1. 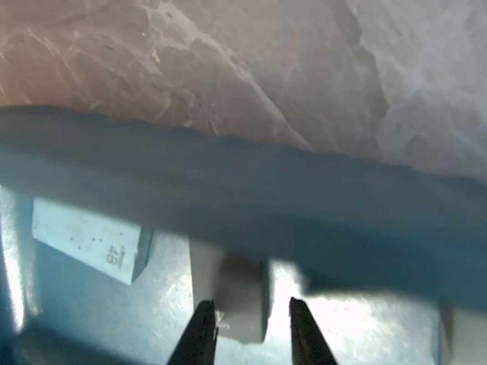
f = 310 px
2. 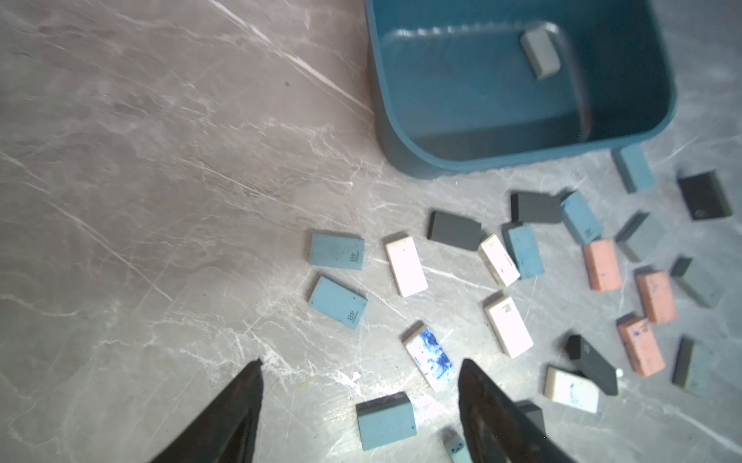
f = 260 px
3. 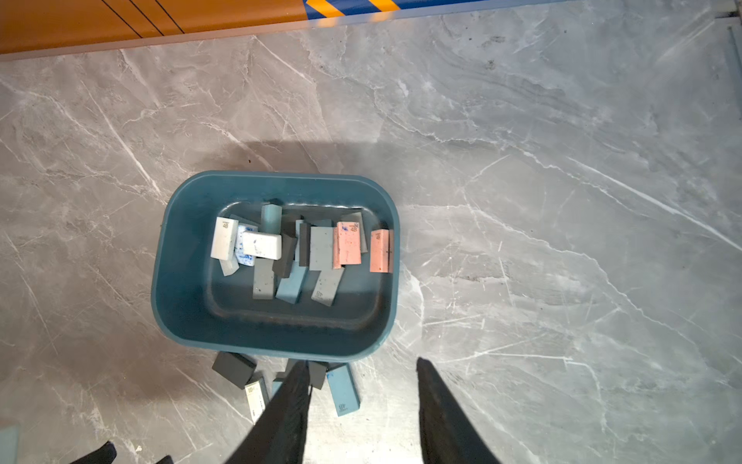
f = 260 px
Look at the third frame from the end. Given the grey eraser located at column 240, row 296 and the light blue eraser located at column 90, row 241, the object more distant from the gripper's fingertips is the light blue eraser.
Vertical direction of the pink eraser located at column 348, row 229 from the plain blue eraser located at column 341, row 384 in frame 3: up
